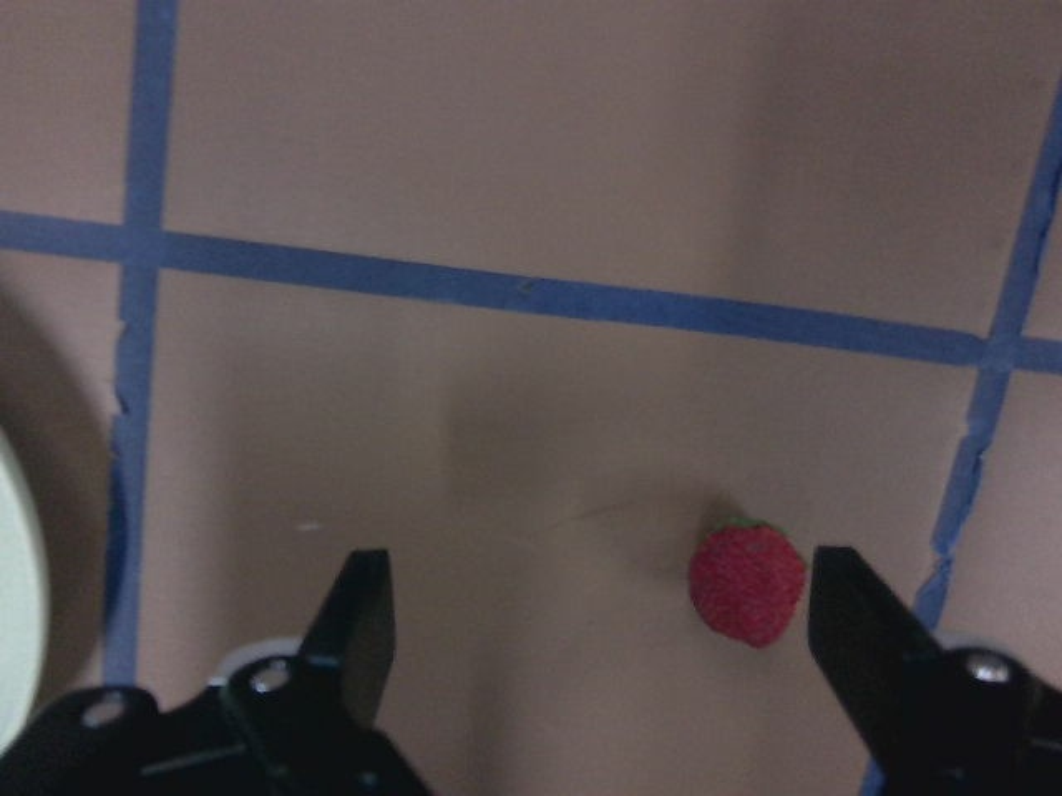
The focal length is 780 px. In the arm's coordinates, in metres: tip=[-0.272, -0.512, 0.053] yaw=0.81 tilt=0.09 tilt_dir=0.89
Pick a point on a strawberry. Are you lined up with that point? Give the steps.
Strawberry: pixel (747, 571)
Spot straight below the gripper: (569, 488)
Error right in the picture ≈ 0.043 m
Error up in the picture ≈ -0.015 m
Picture right, in the arm's axes = (cos(yaw), sin(yaw)) = (cos(0.81), sin(0.81)) = (0.689, 0.724)
Picture up, in the arm's axes = (-sin(yaw), cos(yaw)) = (-0.724, 0.689)
Move = error right * picture right + error up * picture up = 0.043 * (0.689, 0.724) + (-0.015) * (-0.724, 0.689) = (0.040, 0.021) m
Target = tip + move = (-0.272, -0.512) + (0.040, 0.021) = (-0.232, -0.491) m
Distance to move = sqrt(0.040^2 + 0.021^2) = 0.045 m
Lined up (within 0.02 m)? 0.045 >= 0.02, so no
